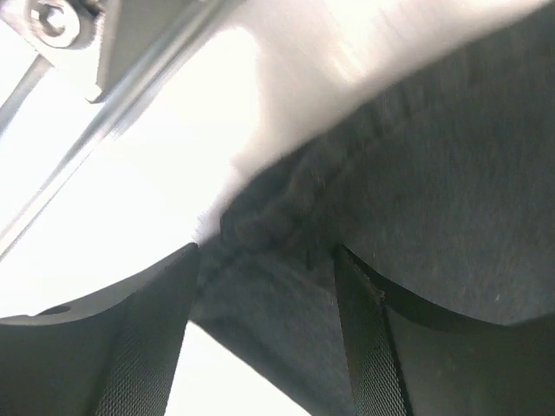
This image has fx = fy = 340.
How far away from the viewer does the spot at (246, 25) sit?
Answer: 127 millimetres
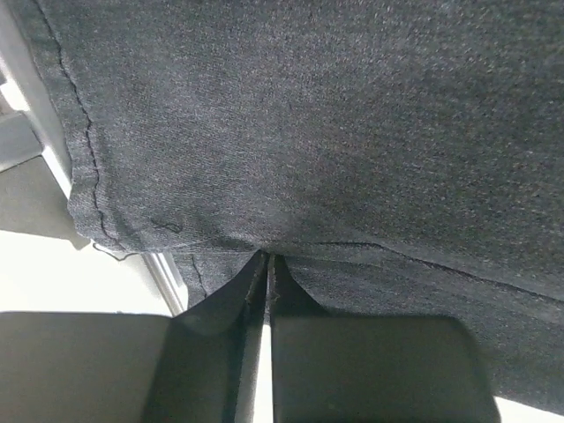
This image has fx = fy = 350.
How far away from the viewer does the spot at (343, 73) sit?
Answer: 89 millimetres
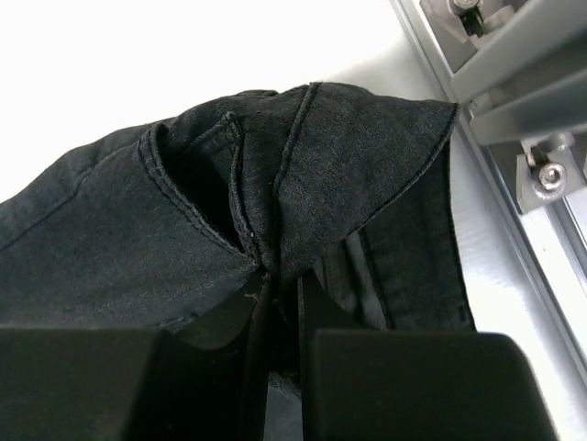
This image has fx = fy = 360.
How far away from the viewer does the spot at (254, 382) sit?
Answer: 88 millimetres
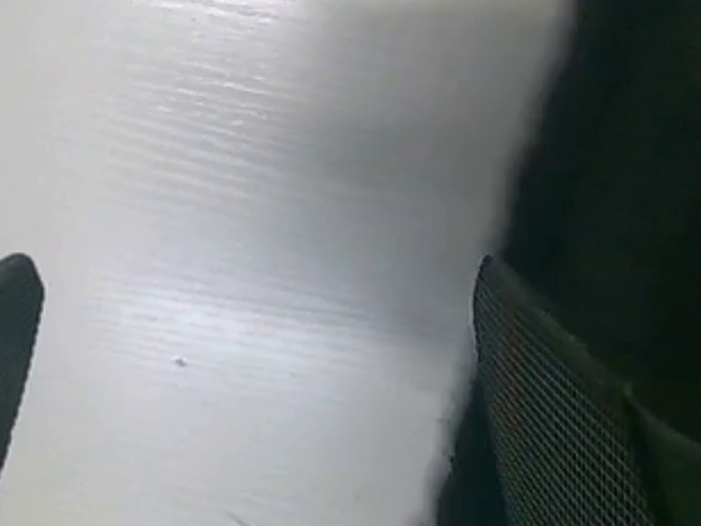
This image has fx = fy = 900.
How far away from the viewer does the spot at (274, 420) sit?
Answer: 269 millimetres
